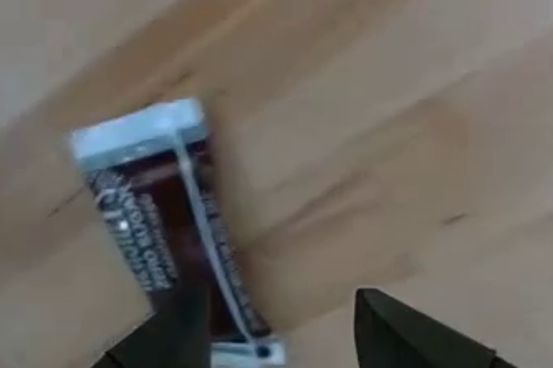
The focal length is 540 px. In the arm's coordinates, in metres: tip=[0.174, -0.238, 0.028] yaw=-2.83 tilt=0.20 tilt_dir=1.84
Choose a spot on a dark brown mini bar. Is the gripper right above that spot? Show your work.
Dark brown mini bar: pixel (174, 229)
Spot straight below the gripper: (277, 223)
Gap right in the image ≈ -0.025 m
Gap up in the image ≈ 0.004 m
Image right, in the arm's axes = (cos(yaw), sin(yaw)) = (cos(-2.83), sin(-2.83)) = (-0.952, -0.307)
Image up, in the arm's axes = (-sin(yaw), cos(yaw)) = (0.307, -0.952)
Move = gap right * image right + gap up * image up = -0.025 * (-0.952, -0.307) + 0.004 * (0.307, -0.952) = (0.025, 0.004) m
Target = tip + move = (0.174, -0.238) + (0.025, 0.004) = (0.199, -0.234) m
Length of the move = sqrt(0.025^2 + 0.004^2) = 0.025 m
Lined up (within 0.02 m)? 0.025 >= 0.02, so no
